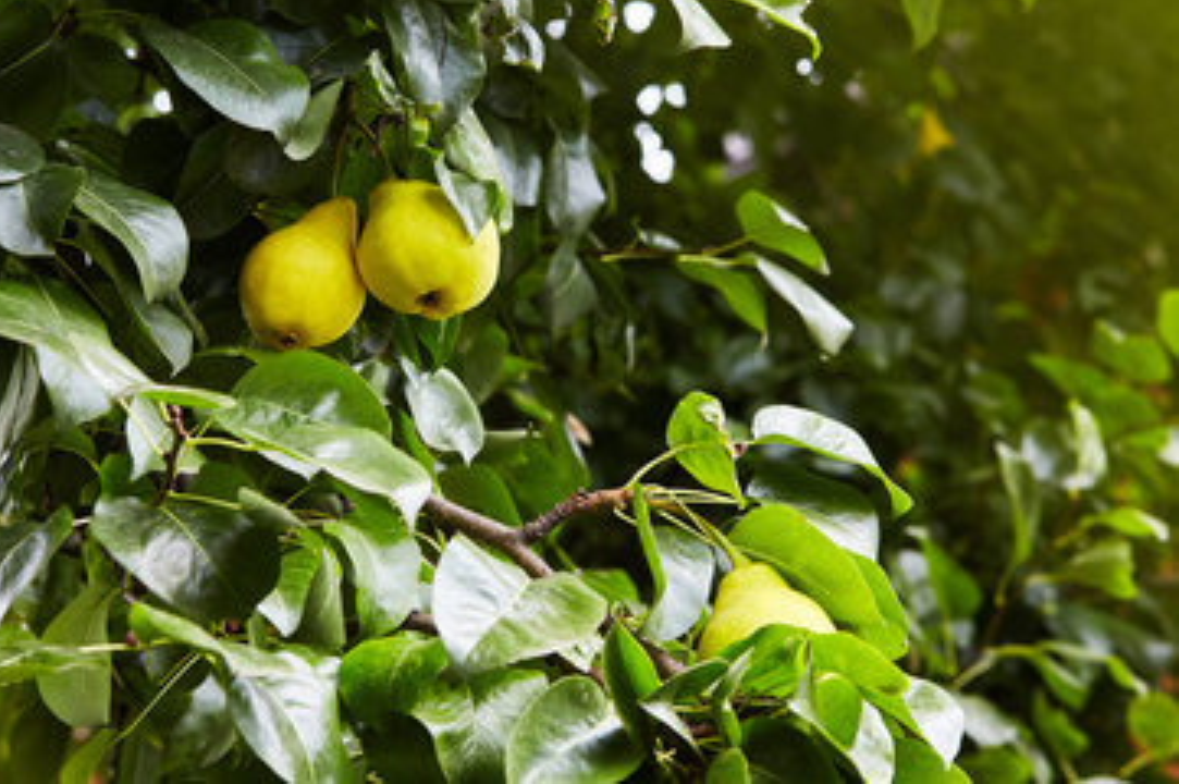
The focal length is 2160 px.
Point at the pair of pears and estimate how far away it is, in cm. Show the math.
Pixel: (377, 262)
Edge pixels: (243, 295), (498, 233)
Size in pixels = sqrt((498 - 243)**2 + (295 - 233)**2) = 262 px
Actual size ~ 12.6 cm
Depth = focal length * actual size / size in pixels = 2160 * 12.6 / 262 = 103.9 cm
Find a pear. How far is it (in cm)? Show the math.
Pixel: (305, 279)
Edge pixels: (272, 347), (344, 200)
Size in pixels = sqrt((344 - 272)**2 + (347 - 200)**2) = 164 px
Actual size ~ 7.9 cm
Depth = focal length * actual size / size in pixels = 2160 * 7.9 / 164 = 104.0 cm
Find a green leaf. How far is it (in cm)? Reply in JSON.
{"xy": [53, 344], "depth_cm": 88.2}
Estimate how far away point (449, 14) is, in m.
1.061
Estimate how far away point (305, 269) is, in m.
1.031
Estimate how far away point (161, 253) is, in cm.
95.7
